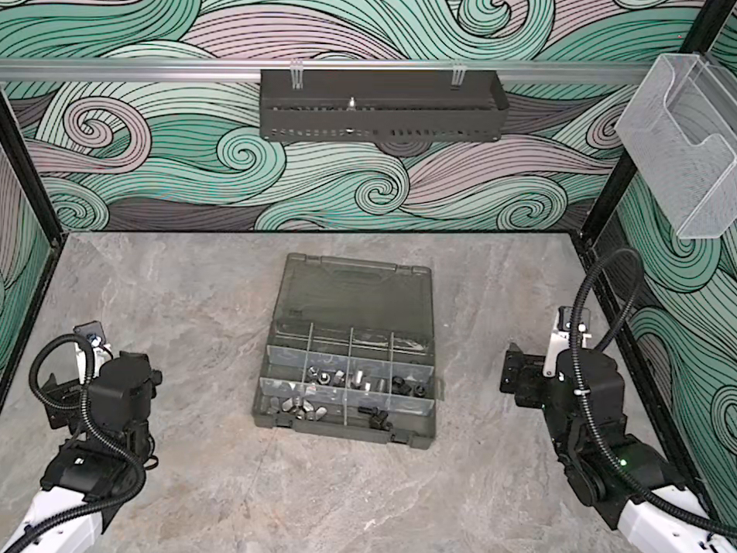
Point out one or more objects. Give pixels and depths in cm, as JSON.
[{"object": "black hex bolt", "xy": [378, 421], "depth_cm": 93.4}, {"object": "silver wing nut", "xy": [303, 409], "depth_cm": 95.5}]
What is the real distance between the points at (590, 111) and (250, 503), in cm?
92.4
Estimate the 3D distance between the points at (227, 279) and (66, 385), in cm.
49.4
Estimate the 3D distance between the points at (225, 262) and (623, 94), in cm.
82.2
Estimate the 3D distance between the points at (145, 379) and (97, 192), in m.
0.69
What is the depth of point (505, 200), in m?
1.23
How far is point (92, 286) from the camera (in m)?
1.15
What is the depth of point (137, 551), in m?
0.82
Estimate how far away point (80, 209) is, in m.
1.23
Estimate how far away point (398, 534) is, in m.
0.84
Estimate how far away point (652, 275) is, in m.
1.07
